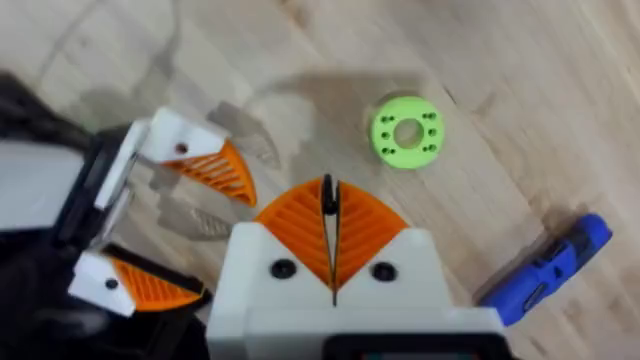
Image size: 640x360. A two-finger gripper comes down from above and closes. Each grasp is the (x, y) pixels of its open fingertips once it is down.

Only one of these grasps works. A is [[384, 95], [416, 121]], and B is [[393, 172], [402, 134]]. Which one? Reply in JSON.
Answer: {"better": "B", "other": "finger_hits_object"}

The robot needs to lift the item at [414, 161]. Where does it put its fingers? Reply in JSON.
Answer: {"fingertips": [[385, 170], [404, 132]]}

